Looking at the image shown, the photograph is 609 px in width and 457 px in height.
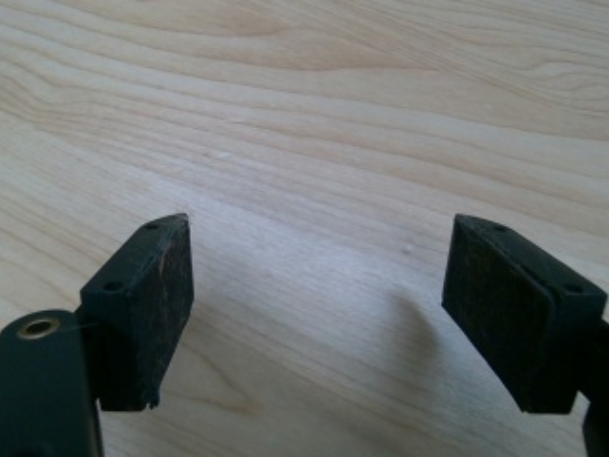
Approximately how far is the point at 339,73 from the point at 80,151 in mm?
96

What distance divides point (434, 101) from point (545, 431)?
0.108 metres

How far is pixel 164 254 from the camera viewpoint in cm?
7.8

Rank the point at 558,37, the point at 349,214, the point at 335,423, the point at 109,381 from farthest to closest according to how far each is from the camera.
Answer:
1. the point at 558,37
2. the point at 349,214
3. the point at 335,423
4. the point at 109,381

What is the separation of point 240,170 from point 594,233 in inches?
4.44

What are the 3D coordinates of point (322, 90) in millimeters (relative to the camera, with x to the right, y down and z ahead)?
(6, -50, 151)

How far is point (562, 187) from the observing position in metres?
0.140

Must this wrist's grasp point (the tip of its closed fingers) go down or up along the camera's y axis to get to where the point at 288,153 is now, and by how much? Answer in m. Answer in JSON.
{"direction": "up", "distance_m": 0.031}

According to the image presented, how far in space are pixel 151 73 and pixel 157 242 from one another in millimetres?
96

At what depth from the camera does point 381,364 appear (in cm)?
10.9

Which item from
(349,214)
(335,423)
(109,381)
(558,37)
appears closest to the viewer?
(109,381)

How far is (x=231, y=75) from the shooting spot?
0.151 m

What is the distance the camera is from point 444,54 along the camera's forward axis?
0.542 ft

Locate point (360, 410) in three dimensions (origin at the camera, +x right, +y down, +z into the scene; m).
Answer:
(0.014, 0.045, 0.103)

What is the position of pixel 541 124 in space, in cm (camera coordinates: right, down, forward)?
(8.5, -3.7, 15.2)

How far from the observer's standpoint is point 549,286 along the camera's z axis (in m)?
0.068

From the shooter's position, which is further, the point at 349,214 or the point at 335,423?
the point at 349,214

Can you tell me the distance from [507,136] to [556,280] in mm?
94

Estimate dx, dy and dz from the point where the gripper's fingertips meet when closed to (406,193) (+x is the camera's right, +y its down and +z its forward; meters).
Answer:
(0.029, -0.018, 0.021)

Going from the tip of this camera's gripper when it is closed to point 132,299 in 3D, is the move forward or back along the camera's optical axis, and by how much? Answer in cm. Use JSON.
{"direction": "back", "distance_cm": 4.9}

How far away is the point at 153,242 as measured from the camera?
0.258 ft

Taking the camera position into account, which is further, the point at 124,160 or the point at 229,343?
the point at 124,160

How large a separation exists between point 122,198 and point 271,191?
0.046 metres

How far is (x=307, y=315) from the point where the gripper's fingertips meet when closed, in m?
0.017

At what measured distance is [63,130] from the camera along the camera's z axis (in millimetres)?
134

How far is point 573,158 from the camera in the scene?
146 millimetres

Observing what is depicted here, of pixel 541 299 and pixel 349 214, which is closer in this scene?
pixel 541 299
